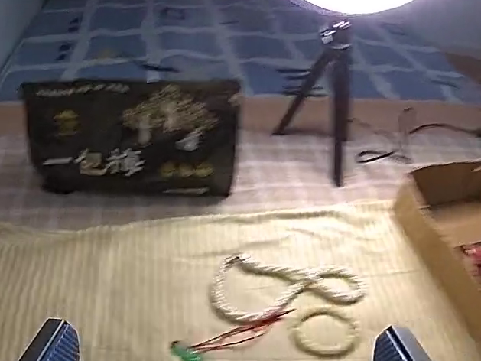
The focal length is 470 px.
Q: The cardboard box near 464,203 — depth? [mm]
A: ~568 millimeters.
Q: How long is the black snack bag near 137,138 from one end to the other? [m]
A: ~0.232 meters.
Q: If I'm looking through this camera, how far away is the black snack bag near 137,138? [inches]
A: ~19.9 inches.
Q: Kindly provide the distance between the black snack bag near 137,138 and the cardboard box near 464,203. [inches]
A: ~16.7 inches.
